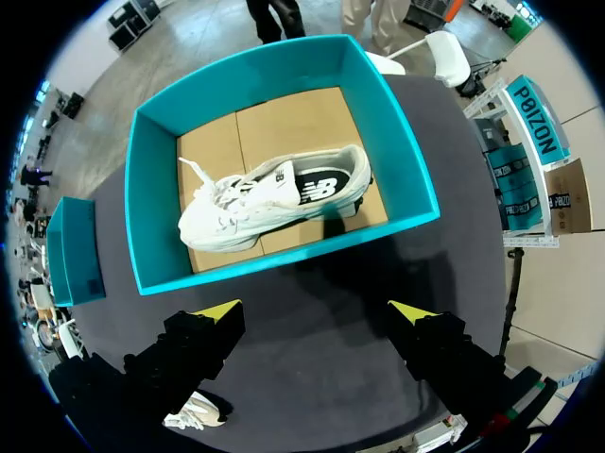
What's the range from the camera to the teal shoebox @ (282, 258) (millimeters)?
Roughly 175 mm.
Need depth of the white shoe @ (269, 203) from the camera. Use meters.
I'd estimate 0.200 m.
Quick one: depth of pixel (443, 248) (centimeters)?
31.9 cm, roughly.
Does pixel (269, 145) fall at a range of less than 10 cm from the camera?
No
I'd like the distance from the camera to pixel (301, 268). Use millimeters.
Pixel (301, 268) sits about 315 mm away.
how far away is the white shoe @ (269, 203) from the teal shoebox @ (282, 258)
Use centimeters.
Approximately 6.1 cm.
